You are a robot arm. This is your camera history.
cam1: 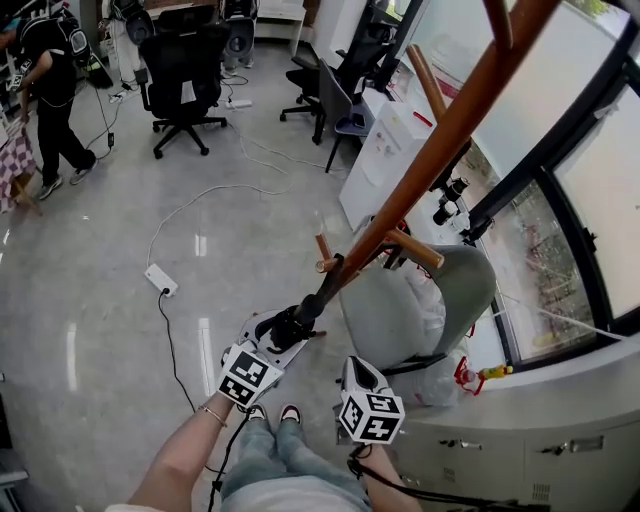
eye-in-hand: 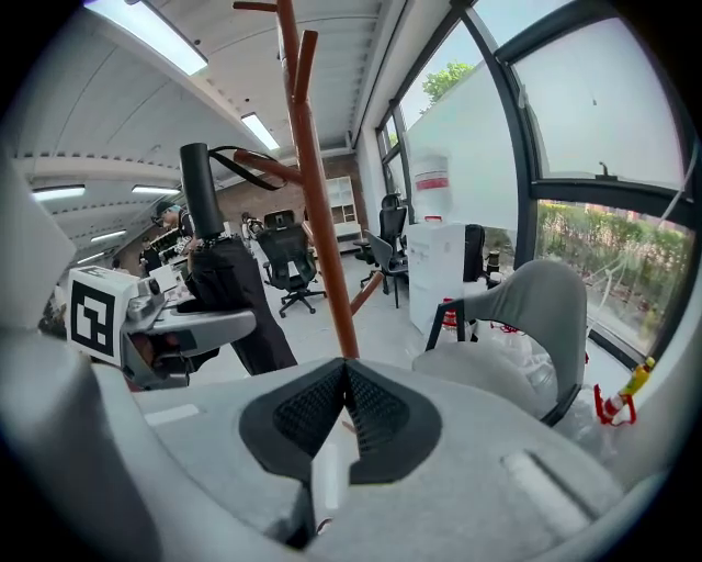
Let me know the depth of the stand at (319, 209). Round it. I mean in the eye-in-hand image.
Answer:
About 0.2 metres
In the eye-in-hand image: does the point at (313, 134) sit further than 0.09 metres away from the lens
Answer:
Yes
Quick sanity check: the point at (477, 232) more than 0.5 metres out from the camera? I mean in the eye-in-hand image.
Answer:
Yes
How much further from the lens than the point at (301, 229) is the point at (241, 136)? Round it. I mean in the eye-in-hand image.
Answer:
About 0.6 metres
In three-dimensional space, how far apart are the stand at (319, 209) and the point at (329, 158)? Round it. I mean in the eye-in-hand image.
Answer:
About 4.4 metres
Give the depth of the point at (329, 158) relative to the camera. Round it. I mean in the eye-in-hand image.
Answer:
About 3.5 metres
